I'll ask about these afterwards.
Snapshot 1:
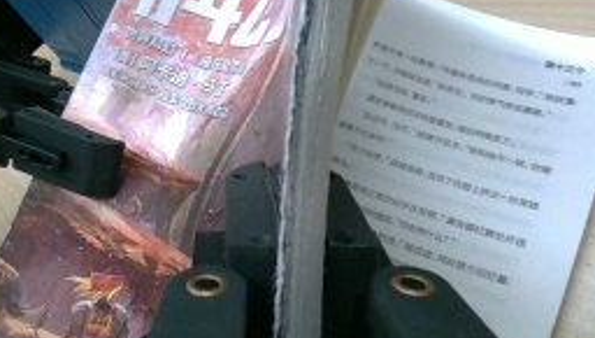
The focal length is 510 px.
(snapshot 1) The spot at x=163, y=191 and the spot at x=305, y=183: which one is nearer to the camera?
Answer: the spot at x=305, y=183
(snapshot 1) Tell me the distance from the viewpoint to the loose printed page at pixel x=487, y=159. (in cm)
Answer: about 20.1 centimetres
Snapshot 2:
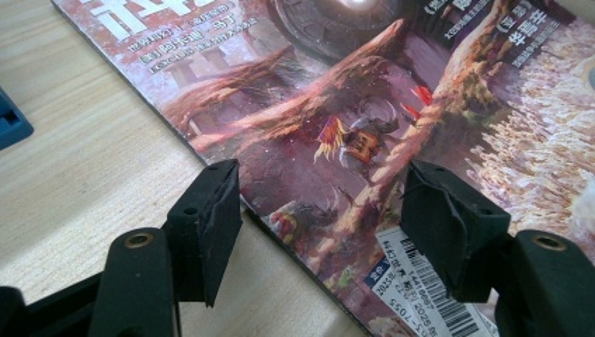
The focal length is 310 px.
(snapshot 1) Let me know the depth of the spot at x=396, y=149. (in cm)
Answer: about 21.9 centimetres
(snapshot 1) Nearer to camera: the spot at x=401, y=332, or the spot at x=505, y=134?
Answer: the spot at x=401, y=332
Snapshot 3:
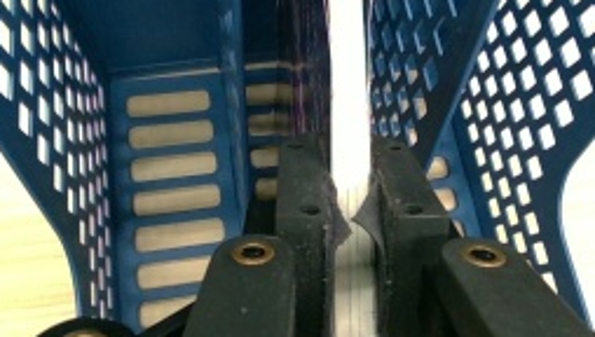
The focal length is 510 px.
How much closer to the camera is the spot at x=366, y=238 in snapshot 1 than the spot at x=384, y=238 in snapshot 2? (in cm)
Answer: 2.4 centimetres
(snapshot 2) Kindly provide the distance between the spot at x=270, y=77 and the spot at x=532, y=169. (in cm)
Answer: about 11.8 centimetres
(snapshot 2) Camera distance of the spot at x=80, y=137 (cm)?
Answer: about 11.8 centimetres
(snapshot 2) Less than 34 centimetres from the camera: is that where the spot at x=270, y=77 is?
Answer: yes
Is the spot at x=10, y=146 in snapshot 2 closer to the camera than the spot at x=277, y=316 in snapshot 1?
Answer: no
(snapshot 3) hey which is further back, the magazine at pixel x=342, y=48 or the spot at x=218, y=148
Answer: the spot at x=218, y=148
